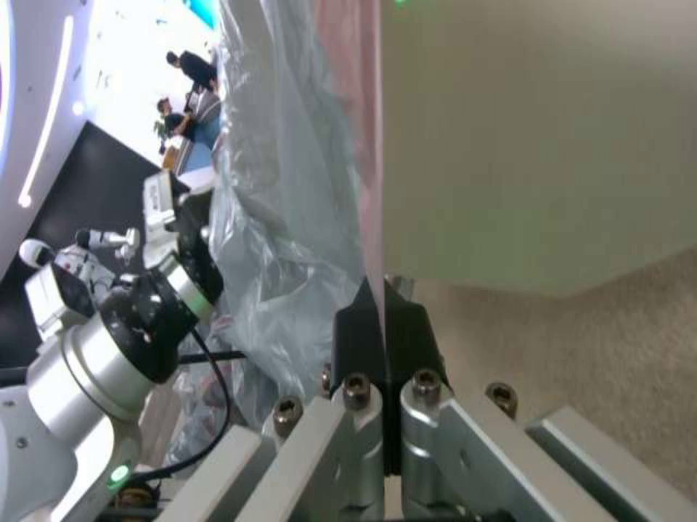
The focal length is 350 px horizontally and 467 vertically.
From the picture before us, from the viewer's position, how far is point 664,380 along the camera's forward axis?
1.048ft

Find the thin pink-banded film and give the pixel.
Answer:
(363,146)

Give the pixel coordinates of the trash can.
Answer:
[523,130]

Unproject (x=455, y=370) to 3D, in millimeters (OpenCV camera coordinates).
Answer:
(155, 120, 524)

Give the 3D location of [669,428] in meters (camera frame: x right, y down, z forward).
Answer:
(0.276, 0.108, 0.306)

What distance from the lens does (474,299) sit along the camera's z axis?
1.784ft

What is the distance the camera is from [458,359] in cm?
52.5

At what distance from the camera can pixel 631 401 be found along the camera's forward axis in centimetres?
33.4

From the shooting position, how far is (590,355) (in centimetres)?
37.7

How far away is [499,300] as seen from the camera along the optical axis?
0.502 meters

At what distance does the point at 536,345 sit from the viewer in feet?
1.411

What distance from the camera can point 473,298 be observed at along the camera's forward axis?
0.546m
